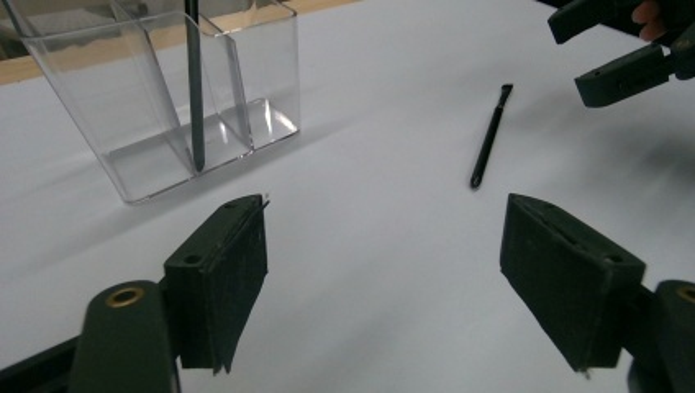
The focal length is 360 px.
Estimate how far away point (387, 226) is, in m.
0.21
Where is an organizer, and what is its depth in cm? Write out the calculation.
Position in the image: (177, 87)
Opposite edges: (63, 101), (299, 101)
Apparent size = 299 - 63 = 236 px
Actual size: about 13.0 cm
Depth = focal length * actual size / apparent size = 360 * 13.0 / 236 = 19.8 cm
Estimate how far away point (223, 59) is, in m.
0.19
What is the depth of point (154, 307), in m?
0.06
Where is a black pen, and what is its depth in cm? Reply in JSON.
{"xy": [476, 179], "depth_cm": 23.9}
